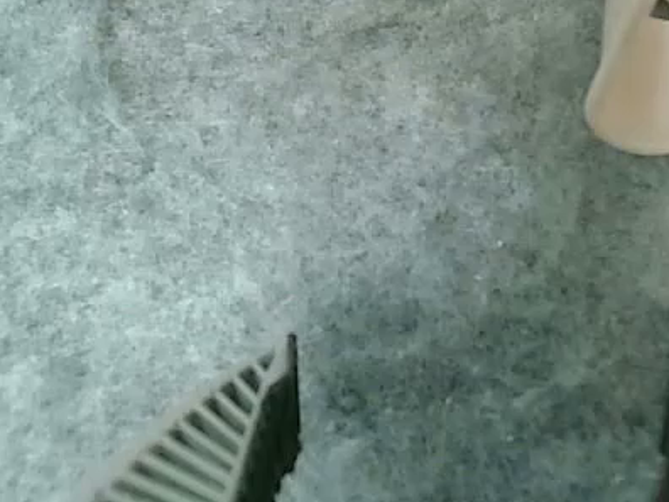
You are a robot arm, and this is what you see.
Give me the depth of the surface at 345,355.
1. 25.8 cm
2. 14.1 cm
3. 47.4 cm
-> 2. 14.1 cm
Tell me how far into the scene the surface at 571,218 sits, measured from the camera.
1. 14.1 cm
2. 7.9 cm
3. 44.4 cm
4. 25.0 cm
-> 1. 14.1 cm
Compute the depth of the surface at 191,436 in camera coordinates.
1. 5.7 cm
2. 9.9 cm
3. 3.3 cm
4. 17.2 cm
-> 2. 9.9 cm
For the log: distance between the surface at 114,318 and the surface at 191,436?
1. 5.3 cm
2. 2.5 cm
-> 1. 5.3 cm
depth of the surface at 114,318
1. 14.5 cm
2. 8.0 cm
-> 1. 14.5 cm
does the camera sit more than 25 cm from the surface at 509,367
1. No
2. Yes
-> 1. No
